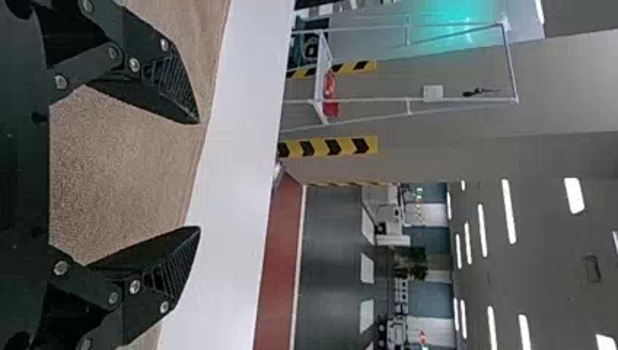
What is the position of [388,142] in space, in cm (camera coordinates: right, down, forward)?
(48.7, -20.5, 206.5)

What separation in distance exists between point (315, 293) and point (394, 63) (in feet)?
8.162

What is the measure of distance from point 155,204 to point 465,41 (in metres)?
2.409

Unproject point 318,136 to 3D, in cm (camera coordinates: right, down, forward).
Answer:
(3.3, -26.1, 221.9)

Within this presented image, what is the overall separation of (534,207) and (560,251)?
3.027 feet

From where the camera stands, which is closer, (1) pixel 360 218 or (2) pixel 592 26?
(2) pixel 592 26

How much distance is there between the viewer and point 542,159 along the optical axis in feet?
6.798

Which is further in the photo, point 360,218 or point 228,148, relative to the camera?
point 360,218

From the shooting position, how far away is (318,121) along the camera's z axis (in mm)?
2220

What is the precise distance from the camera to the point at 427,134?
6.521ft

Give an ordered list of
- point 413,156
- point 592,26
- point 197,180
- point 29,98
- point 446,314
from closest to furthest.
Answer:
1. point 29,98
2. point 197,180
3. point 413,156
4. point 592,26
5. point 446,314

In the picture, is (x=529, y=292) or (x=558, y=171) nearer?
(x=558, y=171)

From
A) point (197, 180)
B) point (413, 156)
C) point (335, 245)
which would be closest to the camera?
point (197, 180)

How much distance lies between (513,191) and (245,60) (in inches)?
239.32

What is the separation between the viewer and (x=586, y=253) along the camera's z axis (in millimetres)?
3187

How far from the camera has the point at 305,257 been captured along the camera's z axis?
3197 mm

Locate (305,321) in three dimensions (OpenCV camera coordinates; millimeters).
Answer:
(-84, 1466, 3127)

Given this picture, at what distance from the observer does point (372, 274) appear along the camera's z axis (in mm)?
7658

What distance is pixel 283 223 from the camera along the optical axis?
2697 mm

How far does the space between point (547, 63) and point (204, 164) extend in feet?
7.494

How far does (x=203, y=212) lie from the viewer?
1.084ft

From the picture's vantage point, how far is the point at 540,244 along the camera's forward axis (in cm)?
432.3

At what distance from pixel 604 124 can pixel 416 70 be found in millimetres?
1080
